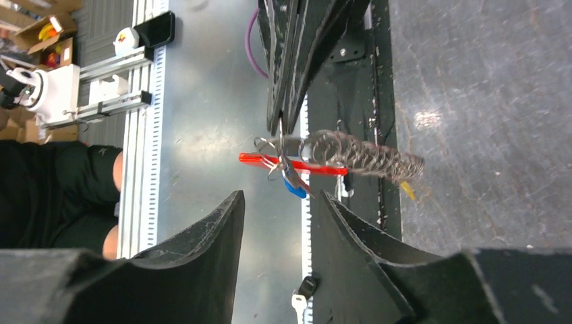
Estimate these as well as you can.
How far must the jaws travel forward to reach the level of the key at column 299, row 300?
Answer: about 45 mm
By how much, and which way, is the key at column 299, row 300 off to the side of the gripper?
Answer: 26 mm right
